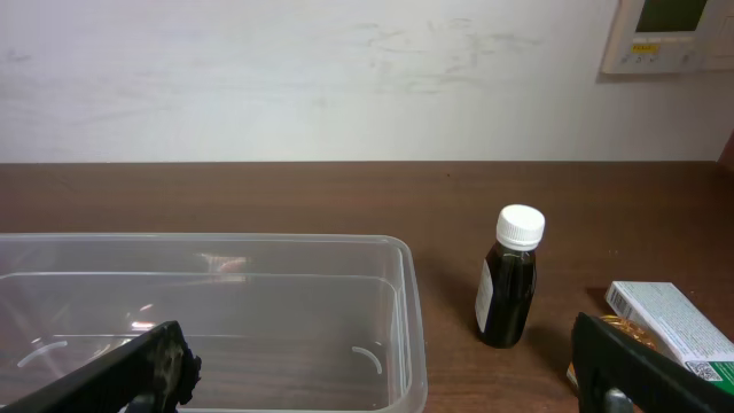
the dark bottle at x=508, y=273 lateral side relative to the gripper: right
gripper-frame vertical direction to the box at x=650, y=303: down
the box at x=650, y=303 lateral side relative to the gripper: right
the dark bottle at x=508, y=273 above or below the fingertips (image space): above
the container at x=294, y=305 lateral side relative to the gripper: left
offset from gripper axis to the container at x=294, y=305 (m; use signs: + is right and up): [-0.06, -0.12]
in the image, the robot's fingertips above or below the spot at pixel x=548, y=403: above
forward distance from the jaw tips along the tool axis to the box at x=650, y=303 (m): 0.17
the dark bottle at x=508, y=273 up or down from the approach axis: down
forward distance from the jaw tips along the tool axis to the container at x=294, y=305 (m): 0.16
